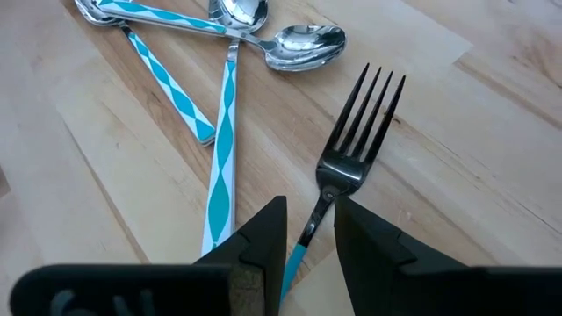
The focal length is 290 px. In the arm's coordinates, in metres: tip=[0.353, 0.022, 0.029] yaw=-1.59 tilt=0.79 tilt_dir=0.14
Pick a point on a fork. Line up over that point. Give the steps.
Fork: pixel (340, 168)
Going straight down, the gripper lands at: (317, 222)
Error right in the image ≈ 0.012 m
Error up in the image ≈ 0.026 m
Image right, in the arm's axes = (cos(yaw), sin(yaw)) = (cos(-1.59), sin(-1.59)) = (-0.019, -1.000)
Image up, in the arm's axes = (-sin(yaw), cos(yaw)) = (1.000, -0.019)
Move = error right × image right + error up × image up = 0.012 × (-0.019, -1.000) + 0.026 × (1.000, -0.019) = (0.026, -0.012) m
Target = tip + move = (0.353, 0.022) + (0.026, -0.012) = (0.379, 0.010) m
Distance to move = √(0.026² + (-0.012)²) = 0.029 m
Lined up to begin with (within 0.02 m)? 0.029 ≥ 0.02, so no
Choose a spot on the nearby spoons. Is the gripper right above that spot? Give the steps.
Nearby spoons: pixel (304, 49)
Going straight down, the gripper lands at: (317, 222)
Error right in the image ≈ -0.003 m
Error up in the image ≈ 0.092 m
Image right, in the arm's axes = (cos(yaw), sin(yaw)) = (cos(-1.59), sin(-1.59)) = (-0.019, -1.000)
Image up, in the arm's axes = (-sin(yaw), cos(yaw)) = (1.000, -0.019)
Move = error right × image right + error up × image up = -0.003 × (-0.019, -1.000) + 0.092 × (1.000, -0.019) = (0.092, 0.001) m
Target = tip + move = (0.353, 0.022) + (0.092, 0.001) = (0.445, 0.023) m
Distance to move = √(0.092² + 0.001²) = 0.092 m
Lined up (within 0.02 m)? 0.092 ≥ 0.02, so no
